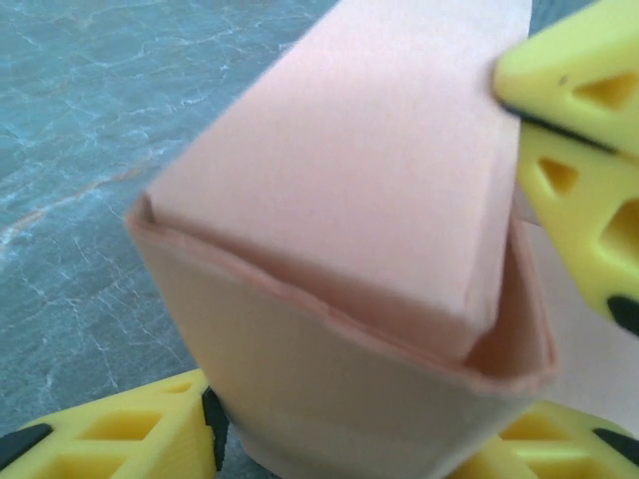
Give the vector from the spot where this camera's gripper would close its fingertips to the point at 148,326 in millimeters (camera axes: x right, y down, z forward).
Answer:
(-60, -4, 45)

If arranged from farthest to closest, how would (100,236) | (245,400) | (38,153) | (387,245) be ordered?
(38,153)
(100,236)
(245,400)
(387,245)

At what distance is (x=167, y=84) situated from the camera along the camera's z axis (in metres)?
0.236

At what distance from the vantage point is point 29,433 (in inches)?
2.44

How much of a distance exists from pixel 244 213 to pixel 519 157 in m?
0.045

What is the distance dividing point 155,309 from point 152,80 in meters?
0.160

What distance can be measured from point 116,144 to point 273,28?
0.553ft

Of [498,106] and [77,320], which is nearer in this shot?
[498,106]

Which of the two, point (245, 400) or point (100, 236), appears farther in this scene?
point (100, 236)

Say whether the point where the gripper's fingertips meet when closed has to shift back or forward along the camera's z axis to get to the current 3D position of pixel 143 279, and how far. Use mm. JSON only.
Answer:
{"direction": "forward", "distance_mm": 57}

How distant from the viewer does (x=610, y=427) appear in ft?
0.209

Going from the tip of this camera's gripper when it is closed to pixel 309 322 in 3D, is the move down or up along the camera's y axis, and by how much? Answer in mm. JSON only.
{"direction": "up", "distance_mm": 25}

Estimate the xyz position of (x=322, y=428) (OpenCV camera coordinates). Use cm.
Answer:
(0.1, 3.0, 6.2)

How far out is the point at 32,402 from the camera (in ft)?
0.391

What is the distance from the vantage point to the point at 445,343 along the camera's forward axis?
1.60 inches

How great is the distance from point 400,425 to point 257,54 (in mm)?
274

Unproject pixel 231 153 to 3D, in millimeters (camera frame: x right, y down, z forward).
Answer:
(-11, -12, 52)

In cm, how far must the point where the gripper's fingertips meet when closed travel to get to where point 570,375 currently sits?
10.8

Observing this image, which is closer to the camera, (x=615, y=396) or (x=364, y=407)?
(x=364, y=407)

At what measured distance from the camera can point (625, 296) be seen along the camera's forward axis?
0.060 m

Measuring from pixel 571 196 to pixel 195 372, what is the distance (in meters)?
0.079

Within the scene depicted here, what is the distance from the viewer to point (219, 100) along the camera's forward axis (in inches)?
9.13

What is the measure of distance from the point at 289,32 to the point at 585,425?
31.0cm

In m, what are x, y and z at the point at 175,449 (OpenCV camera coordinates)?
(-0.022, 0.034, 0.062)

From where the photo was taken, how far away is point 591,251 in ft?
0.199

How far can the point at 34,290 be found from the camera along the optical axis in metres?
0.142

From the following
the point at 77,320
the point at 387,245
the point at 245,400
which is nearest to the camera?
the point at 387,245
